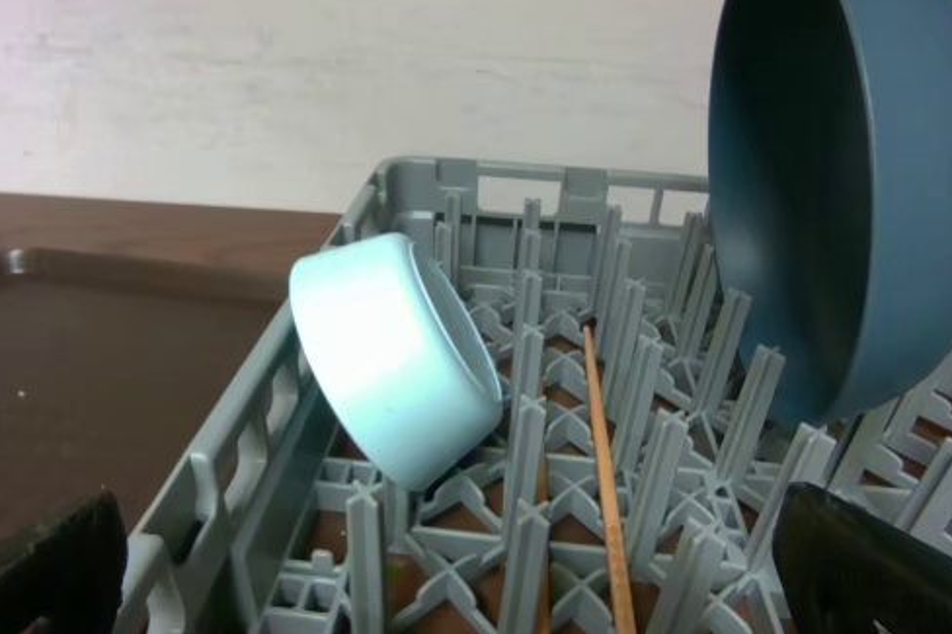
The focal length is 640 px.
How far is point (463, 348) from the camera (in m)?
0.259
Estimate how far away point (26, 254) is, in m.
0.503
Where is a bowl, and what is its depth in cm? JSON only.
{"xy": [402, 361], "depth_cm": 23.8}
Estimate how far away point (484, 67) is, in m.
0.550
